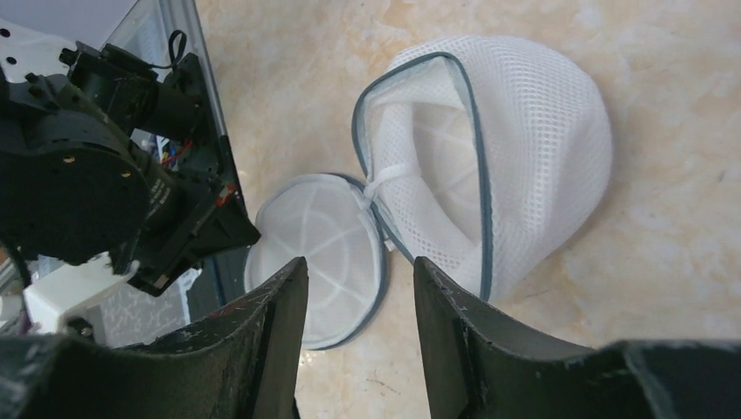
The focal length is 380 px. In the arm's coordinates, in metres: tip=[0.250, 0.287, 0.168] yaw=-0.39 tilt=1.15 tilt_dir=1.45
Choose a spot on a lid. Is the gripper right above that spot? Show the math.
Lid: pixel (315, 223)
Where the gripper would land: (470, 276)
Error right in the picture: about -0.146 m
Error up in the picture: about 0.052 m
Picture right, in the arm's axes = (cos(yaw), sin(yaw)) = (cos(-0.39), sin(-0.39)) = (0.925, -0.380)
Picture up, in the arm's axes = (-sin(yaw), cos(yaw)) = (0.380, 0.925)
Move = error right * picture right + error up * picture up = -0.146 * (0.925, -0.380) + 0.052 * (0.380, 0.925) = (-0.115, 0.104) m
New position = tip + move = (0.250, 0.287) + (-0.115, 0.104) = (0.135, 0.391) m
Length of the move = sqrt((-0.115)^2 + 0.104^2) = 0.155 m
Lined up (within 0.02 m)? 0.155 >= 0.02, so no
